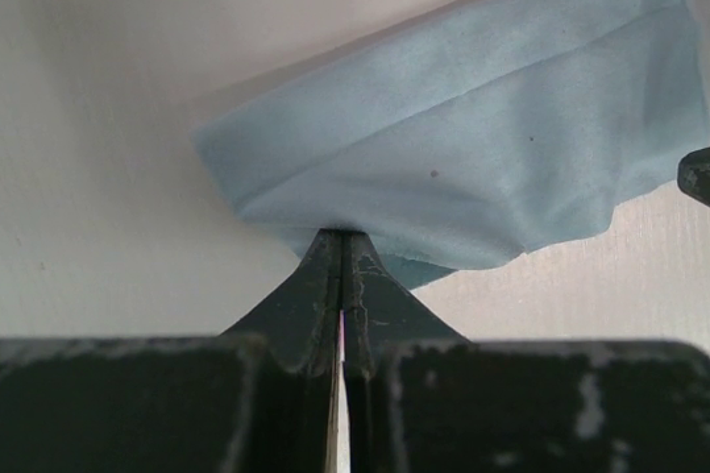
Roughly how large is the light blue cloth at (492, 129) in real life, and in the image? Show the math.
Physical size ≈ 13.2 cm
Edges: (240, 216), (697, 60)
Size in the image = √((697 - 240)² + (216 - 60)²) = 483 px
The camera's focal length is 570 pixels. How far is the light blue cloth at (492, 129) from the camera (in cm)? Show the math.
Depth = focal length · physical size / size in the image = 570 · 13.2 / 483 = 15.6 cm
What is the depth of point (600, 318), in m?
0.173
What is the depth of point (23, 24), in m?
0.133
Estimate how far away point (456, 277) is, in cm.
16.4
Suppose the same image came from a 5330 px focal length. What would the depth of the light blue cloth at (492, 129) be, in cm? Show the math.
Depth = focal length · physical size / size in the image = 5330 · 13.2 / 483 = 145.7 cm
